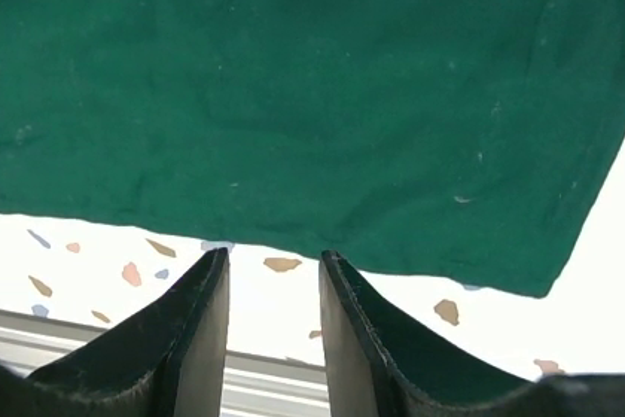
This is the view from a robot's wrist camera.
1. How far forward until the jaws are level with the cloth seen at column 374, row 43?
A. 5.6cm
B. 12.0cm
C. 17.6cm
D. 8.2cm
D.
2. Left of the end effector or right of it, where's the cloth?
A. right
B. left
A.
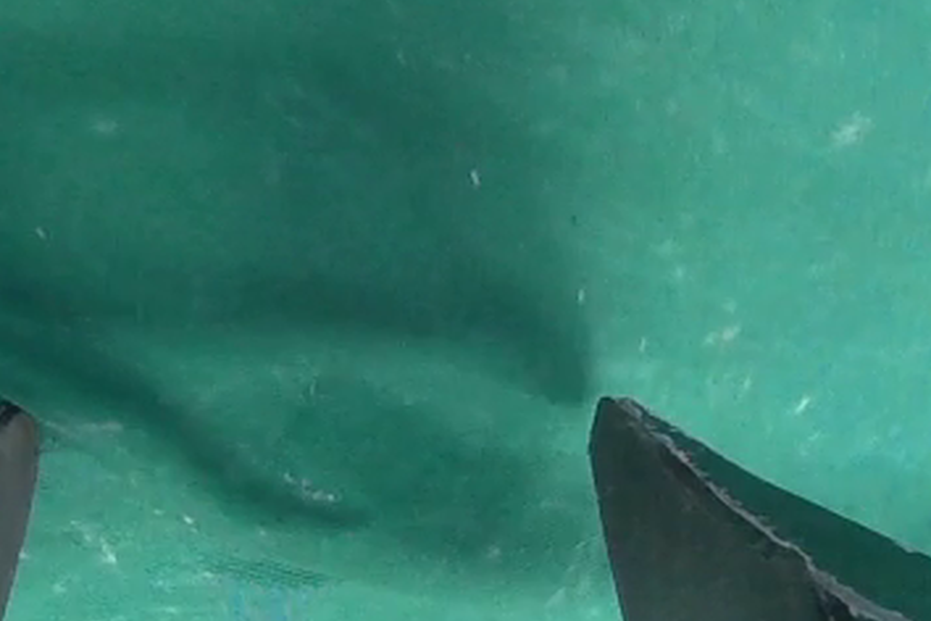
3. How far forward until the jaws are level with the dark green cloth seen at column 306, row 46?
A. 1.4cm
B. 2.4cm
A.
